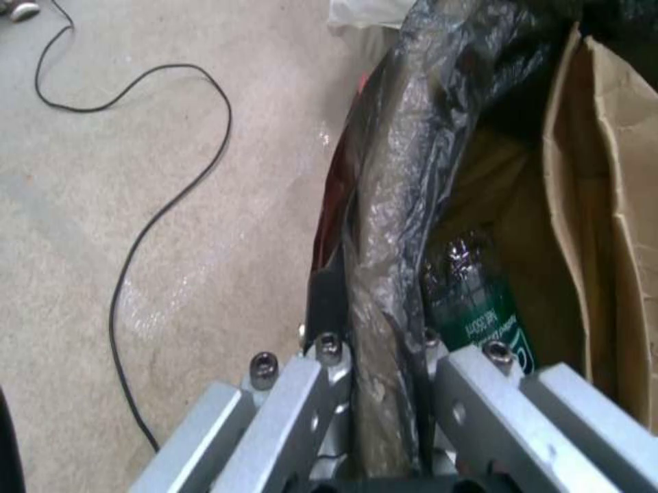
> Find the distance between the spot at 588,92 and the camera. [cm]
14.6 centimetres
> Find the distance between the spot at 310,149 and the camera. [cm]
72.4 centimetres
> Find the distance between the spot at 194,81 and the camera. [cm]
87.1 centimetres
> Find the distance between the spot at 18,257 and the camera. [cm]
62.4 centimetres
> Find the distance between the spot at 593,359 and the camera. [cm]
15.0 centimetres
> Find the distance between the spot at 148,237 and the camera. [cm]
62.4 centimetres
